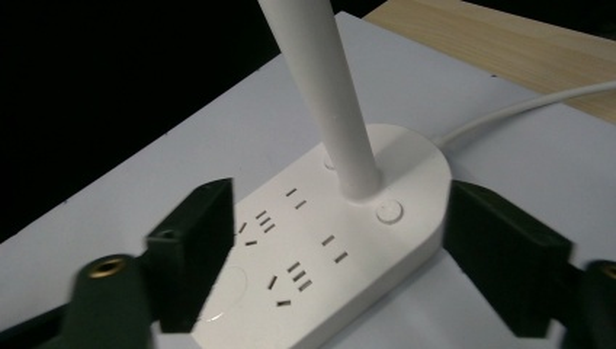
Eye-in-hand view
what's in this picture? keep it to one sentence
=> a white power strip with outlet slots, a round button and an upright post sits on a pale surface, with dark gripper fingers on either side.
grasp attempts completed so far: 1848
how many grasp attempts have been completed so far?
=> 1848 grasp attempts
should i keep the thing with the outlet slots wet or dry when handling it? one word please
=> dry
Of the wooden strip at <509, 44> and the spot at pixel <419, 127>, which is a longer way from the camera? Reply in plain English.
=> It's the wooden strip at <509, 44>.
